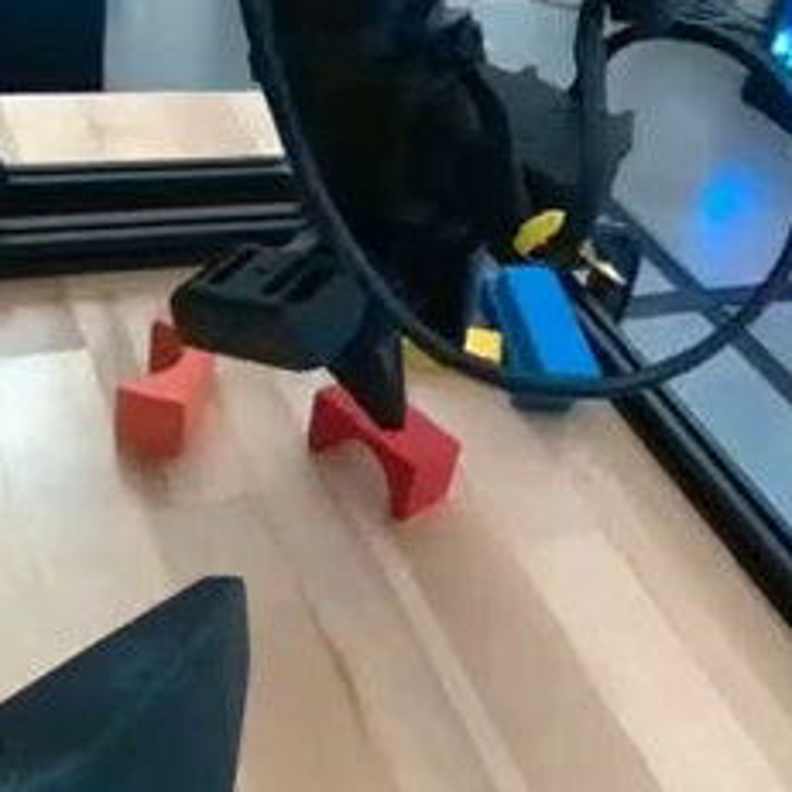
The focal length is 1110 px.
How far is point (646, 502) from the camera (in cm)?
50.9
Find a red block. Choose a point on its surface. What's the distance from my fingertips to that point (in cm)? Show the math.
Where the fingertips would meet: at (513, 629), depth: about 10.9 cm
Red block: at (396, 457), depth: about 46.0 cm
Ahead = object depth - fingertip depth = 46.0 - 10.9 = 35.1 cm
Right of the fingertips: about -1.5 cm
Down from the fingertips: about -1.2 cm
Straight-line distance = sqrt(ahead^2 + right^2 + down^2) = sqrt(35.1^2 + (-1.5)^2 + (-1.2)^2) = 35.2 cm
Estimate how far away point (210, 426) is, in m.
0.489
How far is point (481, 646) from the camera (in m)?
0.428
